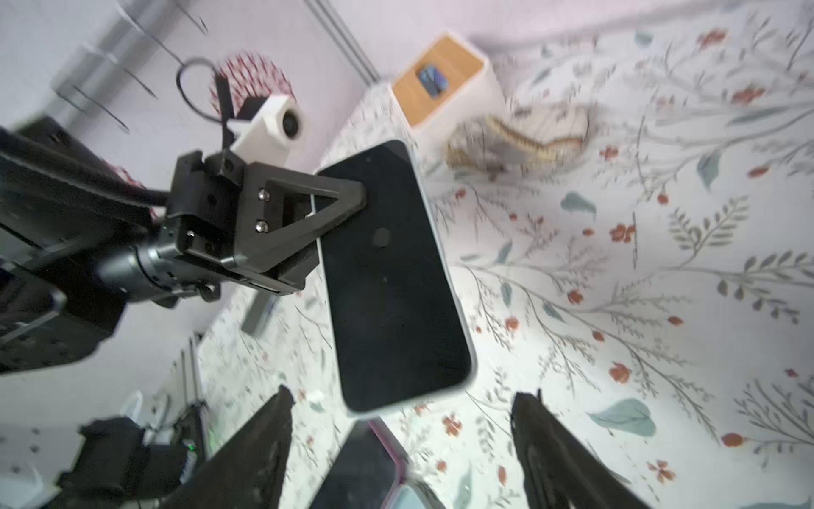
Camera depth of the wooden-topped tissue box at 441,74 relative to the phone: farther.
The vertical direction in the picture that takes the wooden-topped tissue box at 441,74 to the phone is down.
